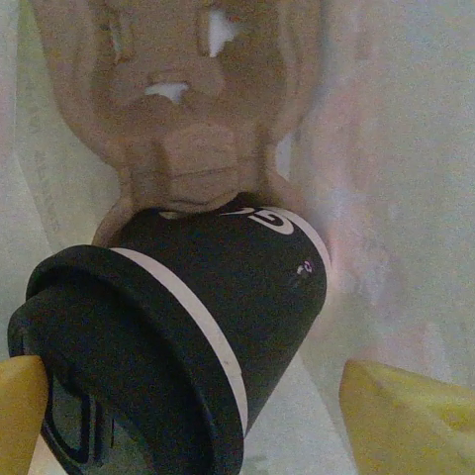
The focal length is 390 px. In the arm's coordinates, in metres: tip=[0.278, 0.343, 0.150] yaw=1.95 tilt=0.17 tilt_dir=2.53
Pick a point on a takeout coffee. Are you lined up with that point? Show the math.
Takeout coffee: pixel (212, 287)
Spot straight below the gripper: (195, 376)
Gap right in the picture ~ 0.007 m
Gap up in the picture ~ 0.015 m
Picture right, in the arm's axes = (cos(yaw), sin(yaw)) = (cos(1.95), sin(1.95)) = (-0.370, 0.929)
Picture up, in the arm's axes = (-sin(yaw), cos(yaw)) = (-0.929, -0.370)
Move = gap right * picture right + gap up * picture up = 0.007 * (-0.370, 0.929) + 0.015 * (-0.929, -0.370) = (-0.017, 0.001) m
Target = tip + move = (0.278, 0.343) + (-0.017, 0.001) = (0.261, 0.344) m
Distance to move = sqrt((-0.017)**2 + 0.001**2) = 0.017 m
Lined up (within 0.02 m)? 0.017 < 0.02, so yes
